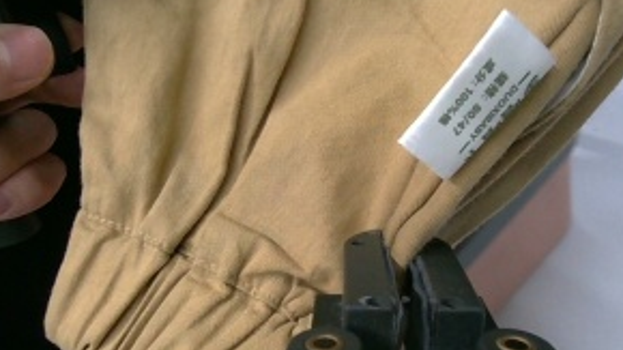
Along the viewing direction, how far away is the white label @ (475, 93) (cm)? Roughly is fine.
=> 9
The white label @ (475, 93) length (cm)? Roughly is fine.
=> 3
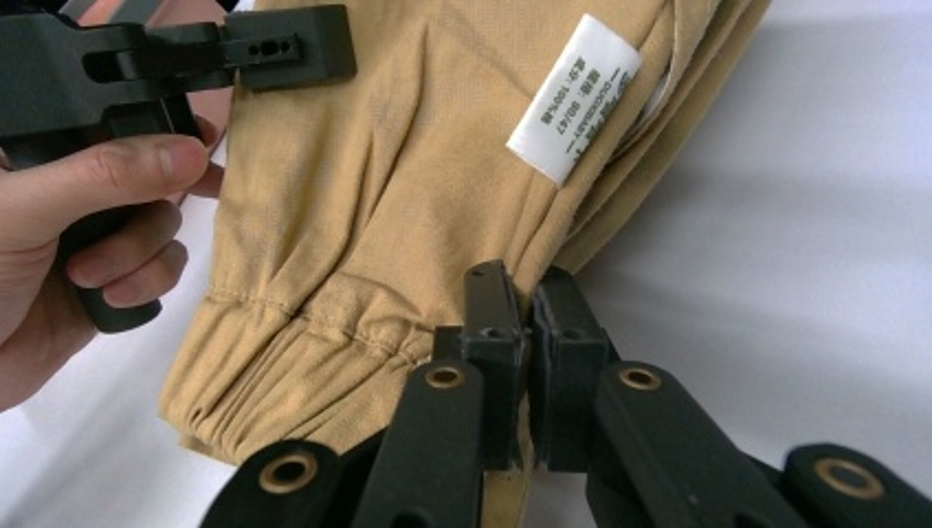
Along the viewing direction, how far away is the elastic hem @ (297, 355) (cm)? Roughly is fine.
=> 13
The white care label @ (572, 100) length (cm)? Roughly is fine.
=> 3
